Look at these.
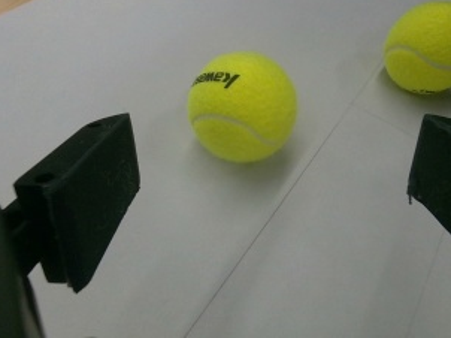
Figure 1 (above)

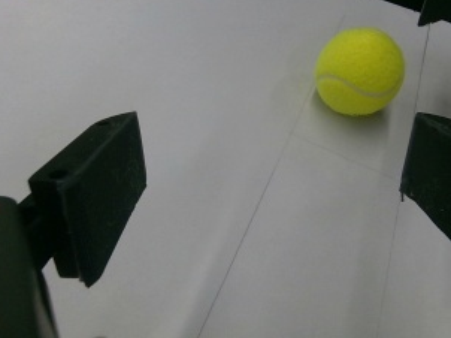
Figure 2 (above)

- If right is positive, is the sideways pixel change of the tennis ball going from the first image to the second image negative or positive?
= positive
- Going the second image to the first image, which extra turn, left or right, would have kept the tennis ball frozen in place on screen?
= left
